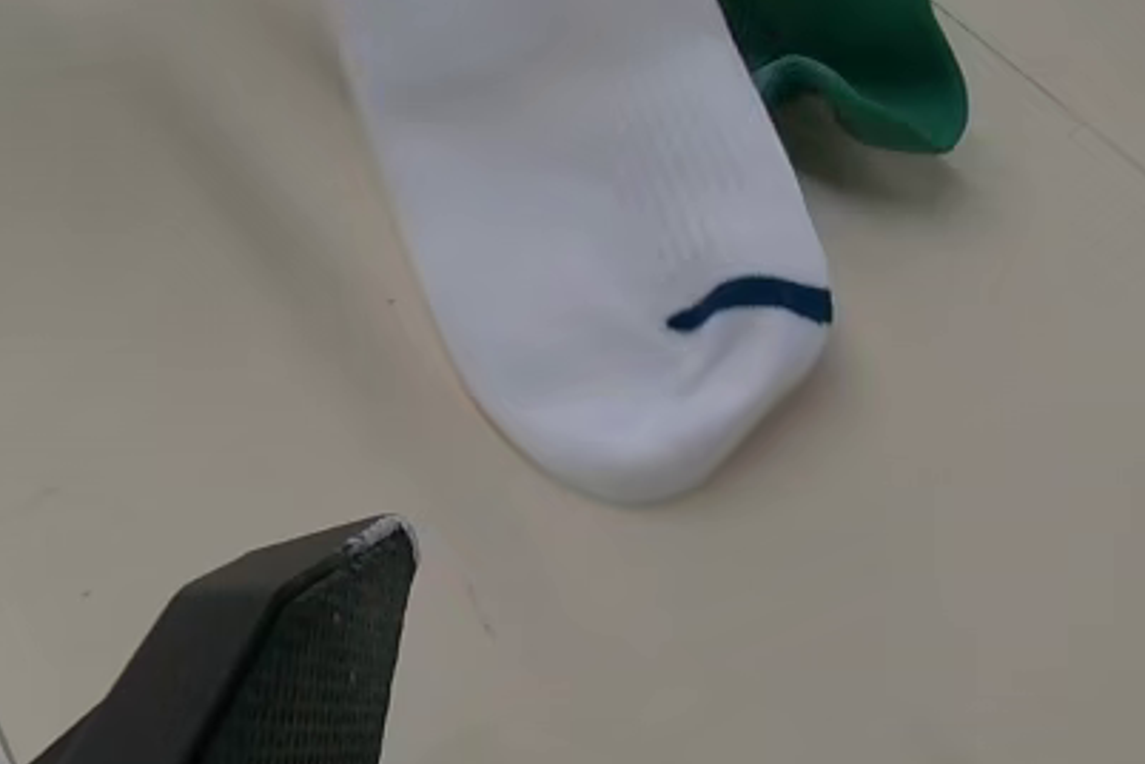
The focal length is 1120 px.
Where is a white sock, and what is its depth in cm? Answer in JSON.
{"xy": [619, 257], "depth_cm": 22.0}
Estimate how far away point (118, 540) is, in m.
0.18
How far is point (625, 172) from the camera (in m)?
0.22
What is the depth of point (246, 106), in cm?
25.1
